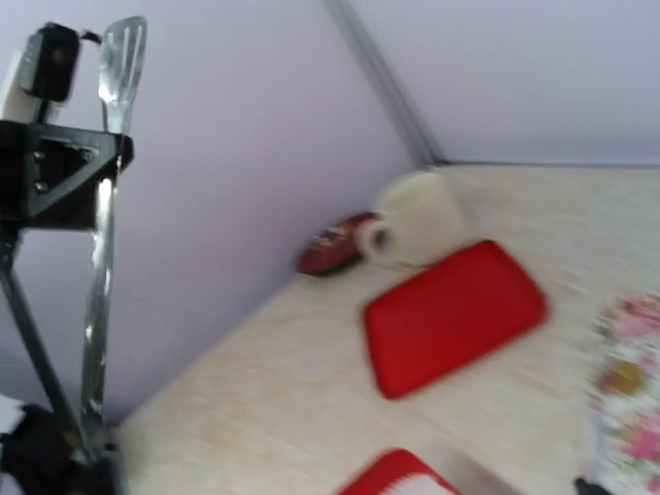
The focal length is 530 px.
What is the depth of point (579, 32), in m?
0.57
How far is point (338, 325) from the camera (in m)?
0.66
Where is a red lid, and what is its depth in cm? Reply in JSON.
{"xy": [475, 299], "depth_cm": 54.9}
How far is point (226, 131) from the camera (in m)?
0.82
